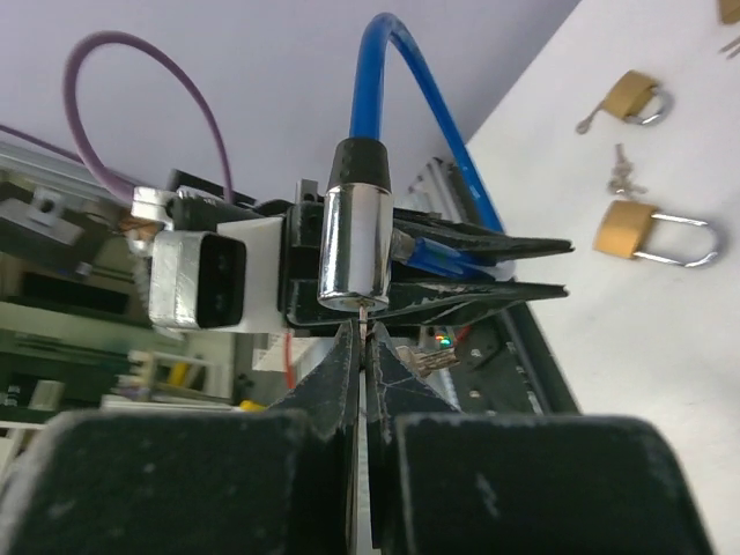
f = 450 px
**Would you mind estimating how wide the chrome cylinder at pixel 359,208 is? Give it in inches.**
0.8 in

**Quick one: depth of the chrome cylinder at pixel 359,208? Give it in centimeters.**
Somewhere near 13.2 cm.

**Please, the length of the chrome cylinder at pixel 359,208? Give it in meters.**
I'd put the chrome cylinder at pixel 359,208 at 0.039 m.

